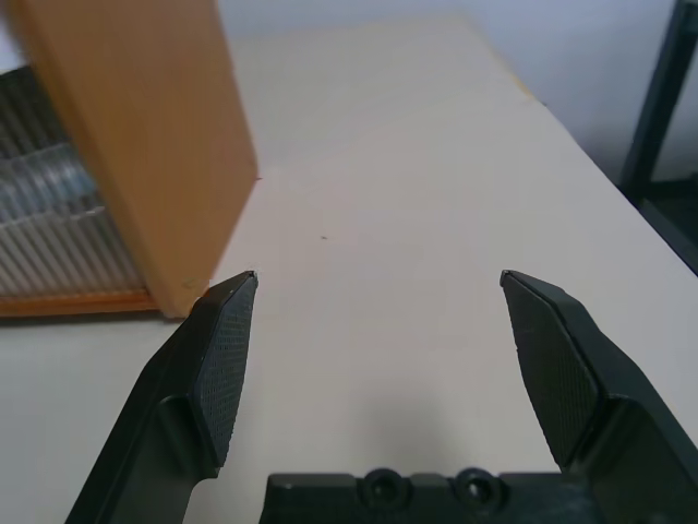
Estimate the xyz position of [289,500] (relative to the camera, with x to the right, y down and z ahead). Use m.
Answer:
(-0.008, 0.034, 0.061)

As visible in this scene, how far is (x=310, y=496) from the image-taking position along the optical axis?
0.203ft

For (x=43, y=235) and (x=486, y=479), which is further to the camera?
(x=43, y=235)

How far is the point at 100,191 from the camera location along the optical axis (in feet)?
0.61

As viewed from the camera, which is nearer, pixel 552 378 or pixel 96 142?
pixel 552 378

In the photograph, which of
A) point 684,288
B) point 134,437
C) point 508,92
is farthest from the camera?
point 508,92

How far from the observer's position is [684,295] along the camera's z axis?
0.676 feet

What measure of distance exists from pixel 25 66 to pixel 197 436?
0.16 m

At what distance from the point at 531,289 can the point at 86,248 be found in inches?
8.20

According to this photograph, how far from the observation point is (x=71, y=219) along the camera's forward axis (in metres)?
0.20

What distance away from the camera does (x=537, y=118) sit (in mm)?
363

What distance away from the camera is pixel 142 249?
0.669ft

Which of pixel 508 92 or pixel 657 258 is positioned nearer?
pixel 657 258

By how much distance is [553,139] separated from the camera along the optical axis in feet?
1.10

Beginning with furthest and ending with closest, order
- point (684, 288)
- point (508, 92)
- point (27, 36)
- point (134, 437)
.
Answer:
point (508, 92), point (684, 288), point (27, 36), point (134, 437)

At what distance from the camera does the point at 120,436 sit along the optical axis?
0.06m

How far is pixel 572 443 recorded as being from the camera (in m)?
0.07

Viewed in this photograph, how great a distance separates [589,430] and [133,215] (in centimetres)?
18.8

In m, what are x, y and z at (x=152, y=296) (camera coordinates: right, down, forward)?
(-0.101, 0.018, 0.226)

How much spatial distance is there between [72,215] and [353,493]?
19.8cm

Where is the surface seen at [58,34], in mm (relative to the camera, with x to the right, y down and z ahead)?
(-101, -81, 151)

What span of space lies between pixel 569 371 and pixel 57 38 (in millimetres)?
188
